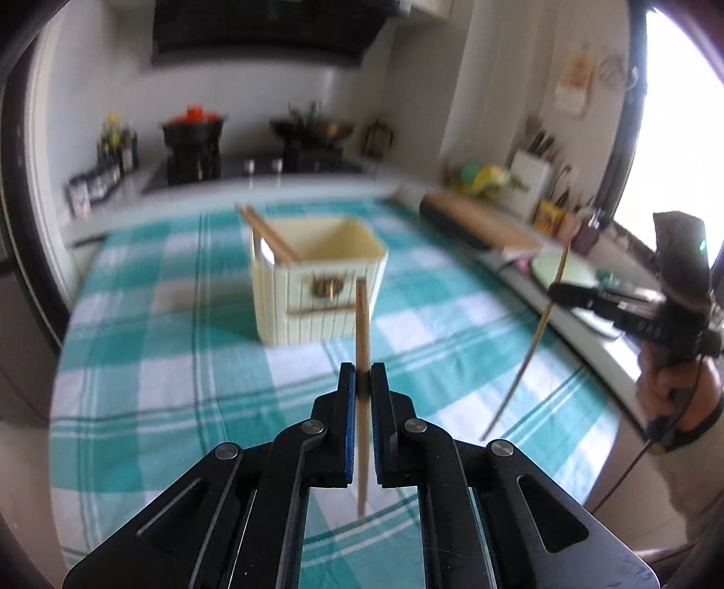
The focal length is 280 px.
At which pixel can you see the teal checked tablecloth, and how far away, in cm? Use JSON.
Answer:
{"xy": [190, 381], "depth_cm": 28.4}

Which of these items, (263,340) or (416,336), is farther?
(416,336)

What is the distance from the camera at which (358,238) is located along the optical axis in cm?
39.9

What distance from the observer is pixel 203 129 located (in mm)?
640

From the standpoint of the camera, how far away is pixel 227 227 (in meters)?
0.58

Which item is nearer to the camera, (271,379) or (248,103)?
(271,379)

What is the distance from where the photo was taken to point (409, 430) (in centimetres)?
7.9

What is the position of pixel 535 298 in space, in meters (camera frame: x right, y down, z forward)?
(0.370, -0.004, 0.509)

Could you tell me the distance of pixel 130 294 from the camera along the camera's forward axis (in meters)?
0.36

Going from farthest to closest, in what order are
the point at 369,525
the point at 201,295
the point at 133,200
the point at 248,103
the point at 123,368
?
the point at 248,103 → the point at 133,200 → the point at 201,295 → the point at 123,368 → the point at 369,525

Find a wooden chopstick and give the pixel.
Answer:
[361, 317]

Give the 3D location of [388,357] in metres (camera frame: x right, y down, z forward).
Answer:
(0.039, 0.078, 0.377)

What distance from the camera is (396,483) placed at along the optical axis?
6.7 centimetres

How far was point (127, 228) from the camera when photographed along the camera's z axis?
503mm

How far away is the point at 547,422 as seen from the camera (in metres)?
0.32

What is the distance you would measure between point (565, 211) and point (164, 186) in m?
1.33

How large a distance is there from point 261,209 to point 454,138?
77.3 cm

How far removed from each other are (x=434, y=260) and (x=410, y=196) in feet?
0.99

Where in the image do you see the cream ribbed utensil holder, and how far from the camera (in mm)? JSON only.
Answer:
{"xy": [317, 294], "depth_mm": 316}

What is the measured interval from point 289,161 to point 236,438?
2.944ft
